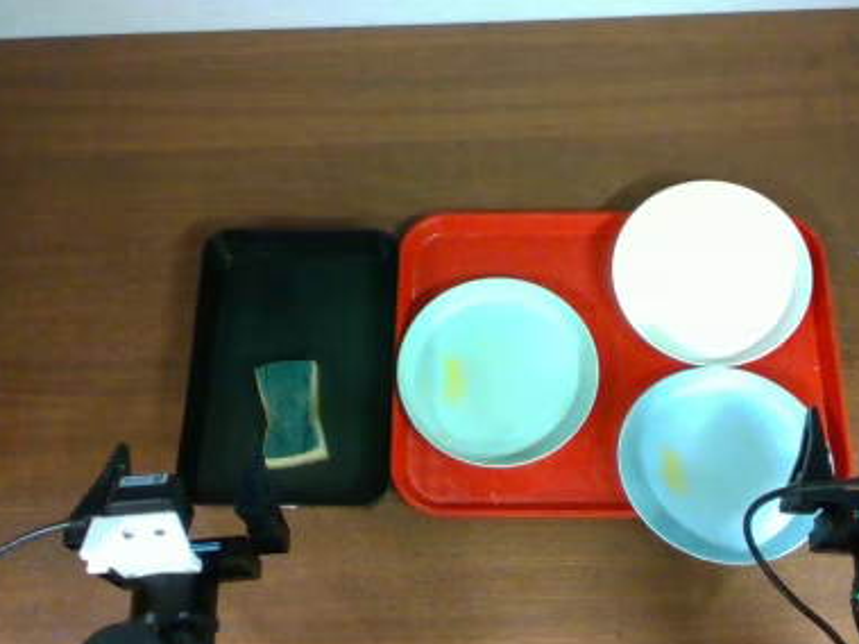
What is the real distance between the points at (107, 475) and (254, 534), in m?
0.118
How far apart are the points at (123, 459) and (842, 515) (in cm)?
51.4
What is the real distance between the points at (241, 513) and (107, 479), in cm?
11.1
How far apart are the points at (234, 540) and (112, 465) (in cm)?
12.1
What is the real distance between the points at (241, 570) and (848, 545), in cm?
42.9
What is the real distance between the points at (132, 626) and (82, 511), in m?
0.141
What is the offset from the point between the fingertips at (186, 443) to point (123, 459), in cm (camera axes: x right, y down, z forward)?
-4.7, 1.2, -0.1
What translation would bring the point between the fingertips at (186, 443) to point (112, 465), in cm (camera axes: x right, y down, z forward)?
-4.8, 1.4, -2.0
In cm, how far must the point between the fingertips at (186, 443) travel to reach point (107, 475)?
5.9
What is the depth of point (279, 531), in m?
0.733
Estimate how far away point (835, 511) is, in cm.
70.6
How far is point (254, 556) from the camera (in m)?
0.734
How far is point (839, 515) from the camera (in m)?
0.701
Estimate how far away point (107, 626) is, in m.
0.605
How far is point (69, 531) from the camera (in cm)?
70.5
